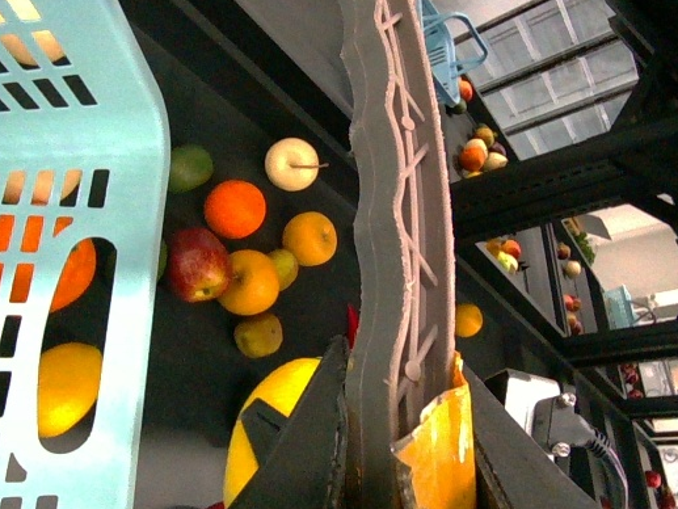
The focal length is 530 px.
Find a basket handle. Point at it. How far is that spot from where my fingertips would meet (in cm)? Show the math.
Where the fingertips would meet: pixel (387, 354), depth ≈ 10.2 cm
Basket handle: pixel (386, 175), depth ≈ 8.3 cm
Forward = object depth - fingertip depth = 8.3 - 10.2 = -1.9 cm
Right of the fingertips ≈ -0.2 cm
Down from the fingertips ≈ -3.2 cm
Straight-line distance = sqrt(forward^2 + right^2 + down^2) = sqrt((-1.9)^2 + (-0.2)^2 + (-3.2)^2) = 3.7 cm
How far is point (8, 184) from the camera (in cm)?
28.3
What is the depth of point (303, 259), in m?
0.793
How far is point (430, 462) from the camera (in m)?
0.064
